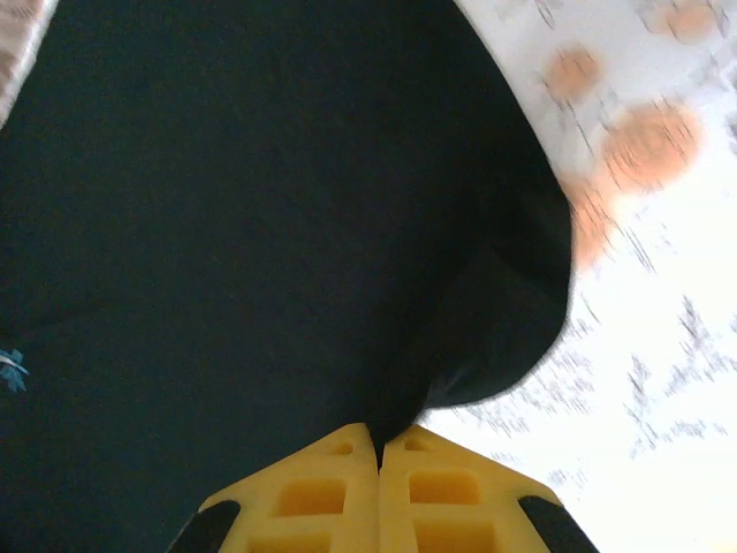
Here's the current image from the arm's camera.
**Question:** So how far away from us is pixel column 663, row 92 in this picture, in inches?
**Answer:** 6.0

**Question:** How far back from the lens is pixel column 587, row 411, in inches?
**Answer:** 6.8

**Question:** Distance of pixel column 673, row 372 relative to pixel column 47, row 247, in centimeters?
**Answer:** 44.2

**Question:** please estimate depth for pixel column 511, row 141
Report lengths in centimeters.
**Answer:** 18.1

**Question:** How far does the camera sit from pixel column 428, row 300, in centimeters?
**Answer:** 20.5

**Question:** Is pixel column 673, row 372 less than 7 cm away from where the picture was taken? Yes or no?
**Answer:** No

